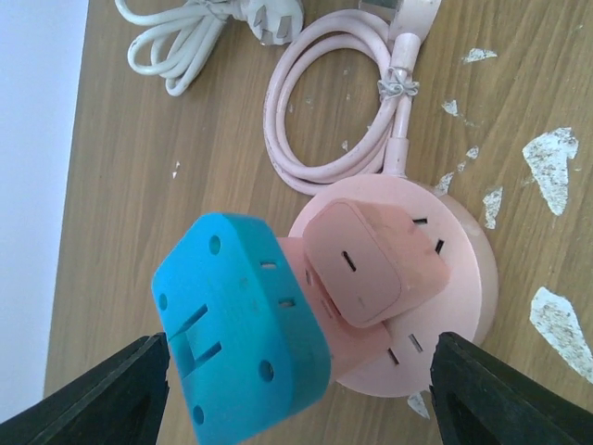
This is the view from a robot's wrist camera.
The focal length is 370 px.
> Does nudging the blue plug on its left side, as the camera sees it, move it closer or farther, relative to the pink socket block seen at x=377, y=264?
closer
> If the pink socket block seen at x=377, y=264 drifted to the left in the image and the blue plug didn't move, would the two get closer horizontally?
yes
